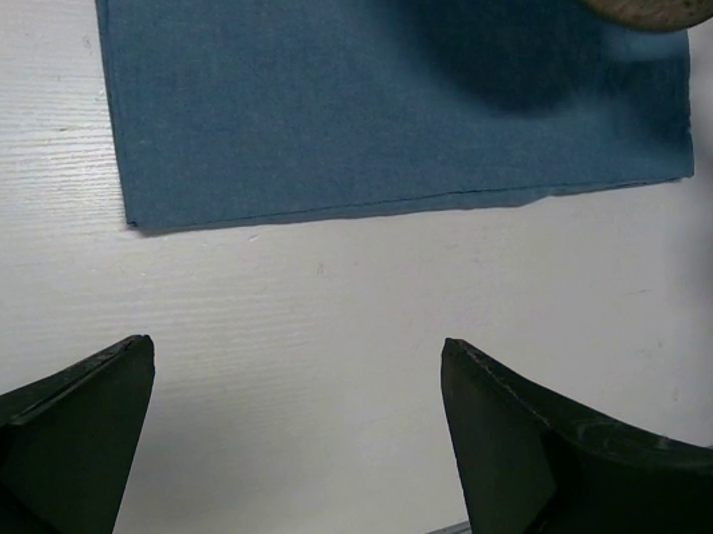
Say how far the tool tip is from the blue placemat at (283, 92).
I estimate 23.0 cm.
